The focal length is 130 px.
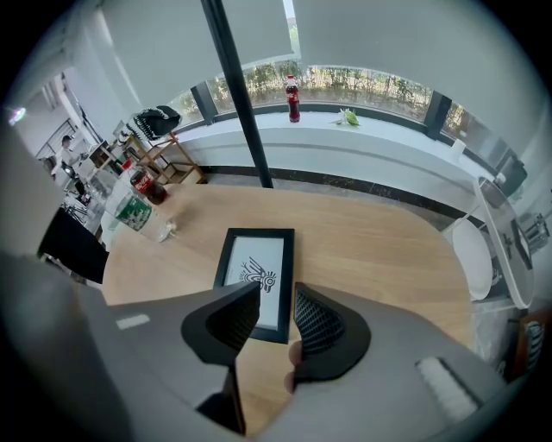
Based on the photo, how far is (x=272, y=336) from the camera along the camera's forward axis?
123mm

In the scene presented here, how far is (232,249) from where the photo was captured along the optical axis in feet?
0.63

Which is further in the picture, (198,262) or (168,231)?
(168,231)

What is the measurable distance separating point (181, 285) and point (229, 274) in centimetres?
10.7

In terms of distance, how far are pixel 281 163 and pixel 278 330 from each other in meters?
0.88

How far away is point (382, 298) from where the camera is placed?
0.423 ft

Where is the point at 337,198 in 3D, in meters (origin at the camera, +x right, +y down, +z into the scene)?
(0.109, -0.038, 0.221)

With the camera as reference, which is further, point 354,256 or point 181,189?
point 181,189

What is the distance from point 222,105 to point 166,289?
1.38 meters

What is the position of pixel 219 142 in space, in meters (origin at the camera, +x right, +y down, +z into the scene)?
(-0.423, -0.555, 0.824)

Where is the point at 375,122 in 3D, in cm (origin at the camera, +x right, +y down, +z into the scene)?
(57.4, -56.6, 54.5)

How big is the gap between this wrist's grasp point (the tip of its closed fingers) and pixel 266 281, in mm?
64

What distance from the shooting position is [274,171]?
92.5 centimetres

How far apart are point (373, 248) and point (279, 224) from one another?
0.15 m

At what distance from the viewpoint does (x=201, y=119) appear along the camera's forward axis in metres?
1.02

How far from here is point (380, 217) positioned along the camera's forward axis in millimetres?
187

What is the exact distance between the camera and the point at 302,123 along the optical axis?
23.70 inches

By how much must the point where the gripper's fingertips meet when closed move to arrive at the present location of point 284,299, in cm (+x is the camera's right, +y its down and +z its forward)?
(1.5, 4.8, 3.9)

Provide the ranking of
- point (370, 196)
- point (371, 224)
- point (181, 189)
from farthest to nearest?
1. point (370, 196)
2. point (181, 189)
3. point (371, 224)

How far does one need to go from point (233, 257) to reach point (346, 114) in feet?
2.70

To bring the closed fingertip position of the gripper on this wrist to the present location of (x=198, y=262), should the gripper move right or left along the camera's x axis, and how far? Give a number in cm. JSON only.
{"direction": "left", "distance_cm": 13.0}

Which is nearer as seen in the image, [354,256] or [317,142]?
[354,256]

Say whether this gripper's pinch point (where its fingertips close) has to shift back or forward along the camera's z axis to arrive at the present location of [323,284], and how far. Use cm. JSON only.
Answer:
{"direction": "forward", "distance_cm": 5.0}

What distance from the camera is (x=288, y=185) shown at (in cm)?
94.3

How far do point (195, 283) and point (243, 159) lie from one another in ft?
3.05

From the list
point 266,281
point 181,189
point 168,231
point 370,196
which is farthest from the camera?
point 370,196

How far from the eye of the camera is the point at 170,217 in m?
0.27
